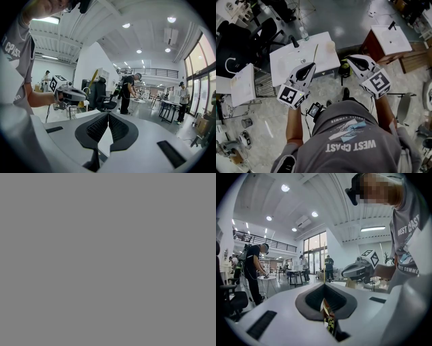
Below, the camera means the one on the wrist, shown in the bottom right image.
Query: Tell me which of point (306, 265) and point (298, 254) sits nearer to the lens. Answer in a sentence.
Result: Pretty sure it's point (306, 265).
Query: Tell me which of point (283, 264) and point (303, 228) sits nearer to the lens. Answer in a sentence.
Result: Pretty sure it's point (283, 264).
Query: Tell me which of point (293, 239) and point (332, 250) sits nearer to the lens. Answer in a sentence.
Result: Pretty sure it's point (332, 250).
